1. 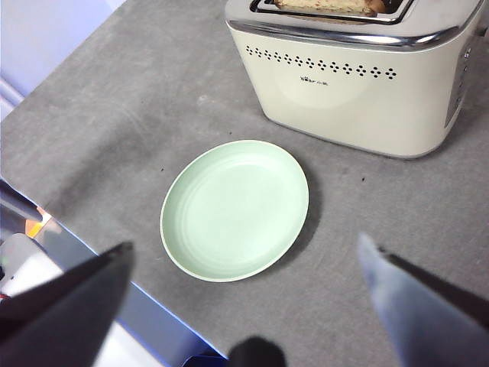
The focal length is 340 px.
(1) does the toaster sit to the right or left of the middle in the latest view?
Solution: right
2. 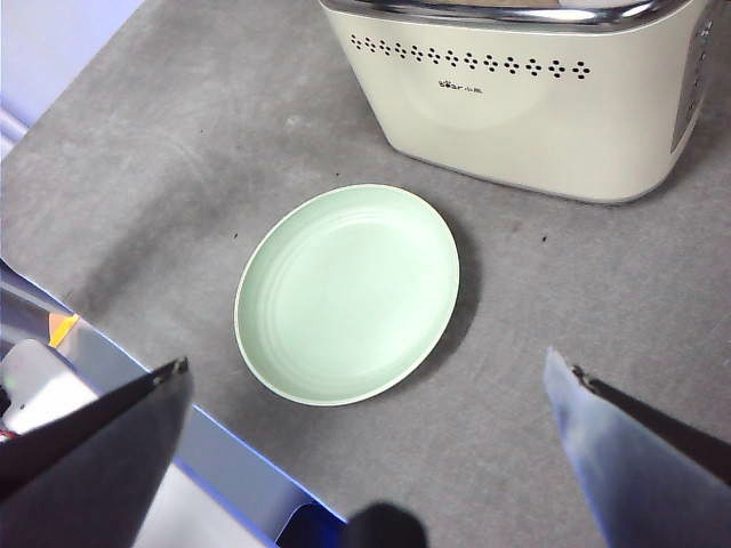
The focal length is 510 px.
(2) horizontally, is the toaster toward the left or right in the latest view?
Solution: right
